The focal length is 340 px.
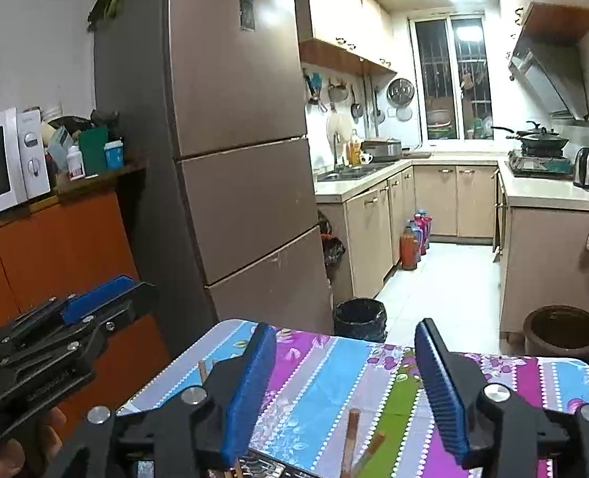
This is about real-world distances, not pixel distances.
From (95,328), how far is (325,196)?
5.271 ft

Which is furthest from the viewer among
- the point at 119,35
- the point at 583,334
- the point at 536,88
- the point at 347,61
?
the point at 347,61

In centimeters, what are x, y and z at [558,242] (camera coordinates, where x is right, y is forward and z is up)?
(112.8, 112.7, -0.6)

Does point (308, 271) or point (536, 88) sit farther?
point (536, 88)

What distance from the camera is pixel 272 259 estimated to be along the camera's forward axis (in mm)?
1092

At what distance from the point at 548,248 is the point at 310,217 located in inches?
41.35

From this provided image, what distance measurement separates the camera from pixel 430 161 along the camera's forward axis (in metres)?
2.688

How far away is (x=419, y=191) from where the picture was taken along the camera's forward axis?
2812mm

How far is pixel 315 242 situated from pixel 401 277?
135.2cm

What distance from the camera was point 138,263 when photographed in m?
1.134

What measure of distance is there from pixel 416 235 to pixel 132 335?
2183 millimetres

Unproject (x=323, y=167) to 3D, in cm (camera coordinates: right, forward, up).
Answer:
(21.7, 255.7, 55.0)

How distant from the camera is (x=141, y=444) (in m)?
0.066

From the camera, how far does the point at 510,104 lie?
2.490m

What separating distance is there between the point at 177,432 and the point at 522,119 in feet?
10.952

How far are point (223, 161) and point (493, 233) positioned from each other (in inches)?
100.79

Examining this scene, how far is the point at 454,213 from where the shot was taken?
2733 millimetres

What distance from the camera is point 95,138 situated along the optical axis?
2.650ft

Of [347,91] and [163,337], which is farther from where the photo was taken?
[347,91]

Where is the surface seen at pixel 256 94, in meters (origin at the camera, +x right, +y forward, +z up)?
(-0.128, 0.970, 0.444)

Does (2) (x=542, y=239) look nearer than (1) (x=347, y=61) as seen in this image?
Yes

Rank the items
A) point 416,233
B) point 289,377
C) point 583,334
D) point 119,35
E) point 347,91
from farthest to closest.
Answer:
point 347,91 > point 416,233 > point 583,334 > point 119,35 > point 289,377

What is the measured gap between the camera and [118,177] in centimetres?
90.8
